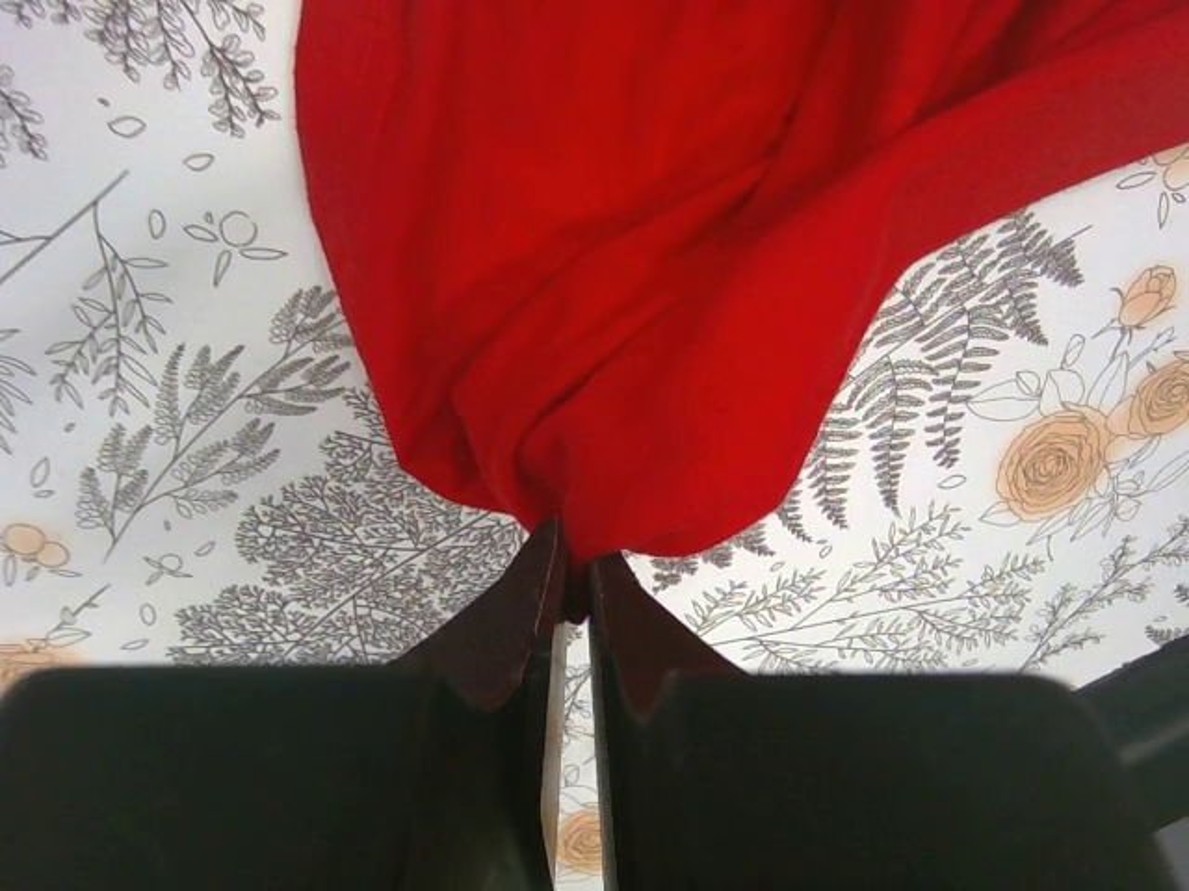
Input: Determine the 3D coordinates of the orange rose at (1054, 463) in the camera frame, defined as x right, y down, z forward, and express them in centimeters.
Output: [15.6, 0.4, 23.8]
